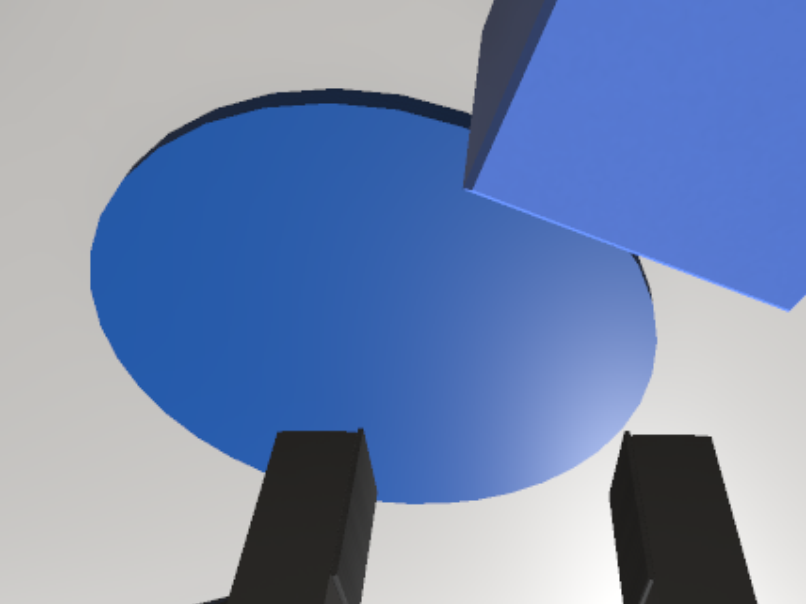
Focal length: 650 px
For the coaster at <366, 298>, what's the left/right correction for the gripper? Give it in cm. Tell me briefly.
2.1 centimetres left to line up with the coaster at <366, 298>.
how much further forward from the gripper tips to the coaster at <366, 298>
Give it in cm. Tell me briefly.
0.9 centimetres from the fingertips.
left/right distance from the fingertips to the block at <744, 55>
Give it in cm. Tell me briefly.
Maybe 1.7 centimetres right.
